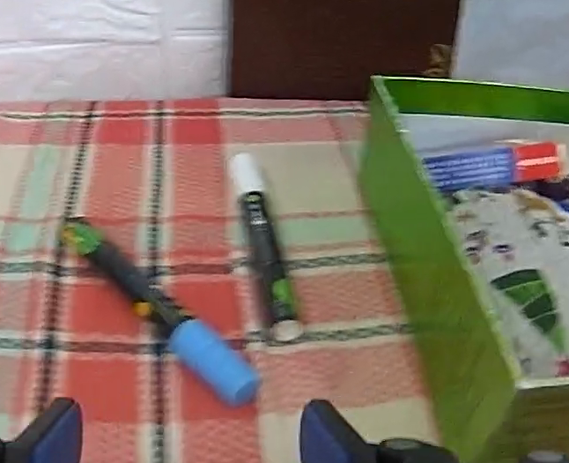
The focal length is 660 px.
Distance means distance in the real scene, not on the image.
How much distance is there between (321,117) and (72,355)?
0.865 ft

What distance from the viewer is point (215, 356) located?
27.6cm

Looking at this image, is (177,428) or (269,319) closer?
(177,428)

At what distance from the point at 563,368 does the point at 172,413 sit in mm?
160

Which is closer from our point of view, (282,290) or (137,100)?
(282,290)

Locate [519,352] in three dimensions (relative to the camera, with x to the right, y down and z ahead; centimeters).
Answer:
(9.3, 4.6, 24.4)

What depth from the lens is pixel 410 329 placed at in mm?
312

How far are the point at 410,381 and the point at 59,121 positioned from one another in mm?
300

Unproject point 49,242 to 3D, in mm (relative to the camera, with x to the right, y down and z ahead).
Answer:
(-125, 5, 337)

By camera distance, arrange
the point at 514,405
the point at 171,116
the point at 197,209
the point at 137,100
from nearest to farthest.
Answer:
1. the point at 514,405
2. the point at 197,209
3. the point at 171,116
4. the point at 137,100

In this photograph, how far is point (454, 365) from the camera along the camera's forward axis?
0.839 ft

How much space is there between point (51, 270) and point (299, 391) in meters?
0.141

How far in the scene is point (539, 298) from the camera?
0.847 ft

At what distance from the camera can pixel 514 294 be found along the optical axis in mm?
262

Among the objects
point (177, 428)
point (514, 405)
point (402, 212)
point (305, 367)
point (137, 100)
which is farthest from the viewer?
point (137, 100)

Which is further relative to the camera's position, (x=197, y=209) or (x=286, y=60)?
(x=286, y=60)

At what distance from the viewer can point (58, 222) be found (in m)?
0.350

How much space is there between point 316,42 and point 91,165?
0.192 metres

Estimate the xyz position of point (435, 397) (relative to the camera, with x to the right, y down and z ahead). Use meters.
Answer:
(0.067, 0.070, 0.274)

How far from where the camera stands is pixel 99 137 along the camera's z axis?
1.390 ft

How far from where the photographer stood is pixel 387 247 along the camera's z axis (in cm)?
35.2

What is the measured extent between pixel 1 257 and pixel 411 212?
0.210 metres

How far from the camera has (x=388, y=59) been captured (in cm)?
49.0
